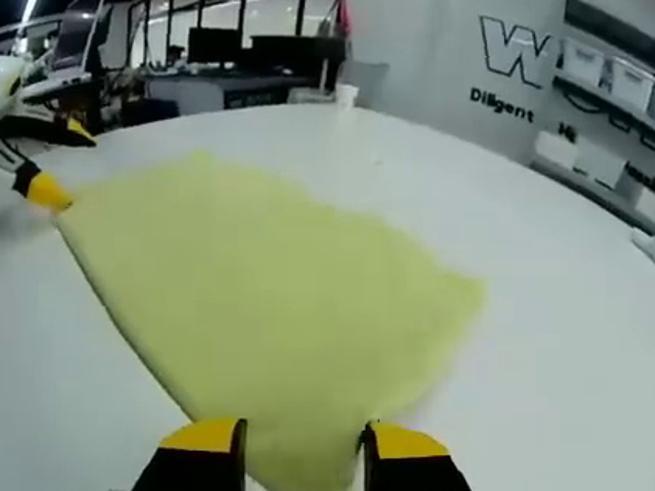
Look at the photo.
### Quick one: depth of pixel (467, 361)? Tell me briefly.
Roughly 0.186 m from the viewpoint.

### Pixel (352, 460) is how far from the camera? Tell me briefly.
Around 0.123 m.

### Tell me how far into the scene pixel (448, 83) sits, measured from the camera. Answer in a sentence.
I'd say 2.273 m.

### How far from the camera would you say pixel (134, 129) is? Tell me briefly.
Close to 0.564 m.

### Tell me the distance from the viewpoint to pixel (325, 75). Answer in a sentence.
It's about 2.463 m away.

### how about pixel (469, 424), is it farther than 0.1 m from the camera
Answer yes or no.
Yes

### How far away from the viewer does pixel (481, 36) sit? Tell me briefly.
Somewhere near 1.966 m.

